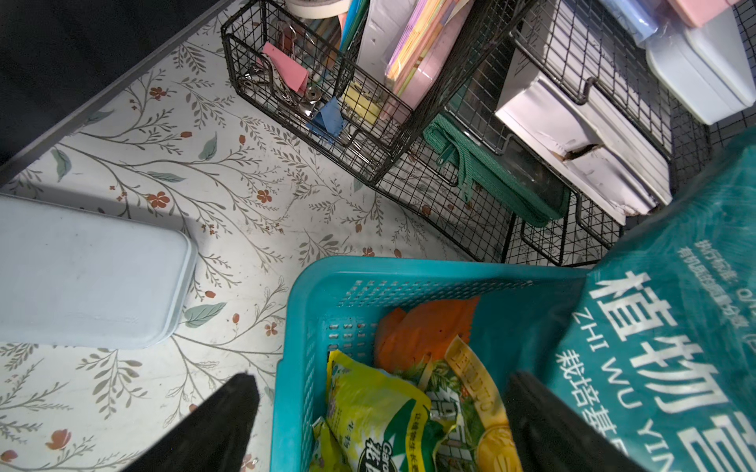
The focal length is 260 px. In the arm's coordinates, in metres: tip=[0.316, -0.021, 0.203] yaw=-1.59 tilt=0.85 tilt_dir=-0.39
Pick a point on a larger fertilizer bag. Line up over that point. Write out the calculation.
Larger fertilizer bag: pixel (649, 367)
Going straight down, the gripper lands at: (304, 347)
Error right in the image ~ 0.141 m
Error up in the image ~ 0.000 m
Image right, in the arm's axes = (cos(yaw), sin(yaw)) = (cos(-1.59), sin(-1.59)) = (-0.019, -1.000)
Image up, in the arm's axes = (-sin(yaw), cos(yaw)) = (1.000, -0.019)
Move = error right * image right + error up * image up = 0.141 * (-0.019, -1.000) + 0.000 * (1.000, -0.019) = (-0.003, -0.141) m
New position = tip + move = (0.316, -0.021) + (-0.003, -0.141) = (0.313, -0.162) m
Length of the move = sqrt((-0.003)**2 + (-0.141)**2) = 0.141 m
Lined up to begin with (within 0.02 m)? 0.141 >= 0.02, so no
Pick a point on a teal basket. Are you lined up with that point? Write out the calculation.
Teal basket: pixel (347, 290)
Going straight down, the gripper lands at: (304, 347)
Error right in the image ~ 0.022 m
Error up in the image ~ 0.045 m
Image right, in the arm's axes = (cos(yaw), sin(yaw)) = (cos(-1.59), sin(-1.59)) = (-0.019, -1.000)
Image up, in the arm's axes = (-sin(yaw), cos(yaw)) = (1.000, -0.019)
Move = error right * image right + error up * image up = 0.022 * (-0.019, -1.000) + 0.045 * (1.000, -0.019) = (0.045, -0.023) m
New position = tip + move = (0.316, -0.021) + (0.045, -0.023) = (0.361, -0.044) m
Length of the move = sqrt(0.045**2 + (-0.023)**2) = 0.051 m
Lined up (within 0.02 m)? 0.051 >= 0.02, so no
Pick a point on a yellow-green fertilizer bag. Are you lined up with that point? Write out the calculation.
Yellow-green fertilizer bag: pixel (384, 428)
Going straight down, the gripper lands at: (304, 347)
Error right in the image ~ 0.042 m
Error up in the image ~ -0.042 m
Image right, in the arm's axes = (cos(yaw), sin(yaw)) = (cos(-1.59), sin(-1.59)) = (-0.019, -1.000)
Image up, in the arm's axes = (-sin(yaw), cos(yaw)) = (1.000, -0.019)
Move = error right * image right + error up * image up = 0.042 * (-0.019, -1.000) + (-0.042) * (1.000, -0.019) = (-0.043, -0.041) m
New position = tip + move = (0.316, -0.021) + (-0.043, -0.041) = (0.273, -0.062) m
Length of the move = sqrt((-0.043)**2 + (-0.041)**2) = 0.059 m
Lined up (within 0.02 m)? 0.059 >= 0.02, so no
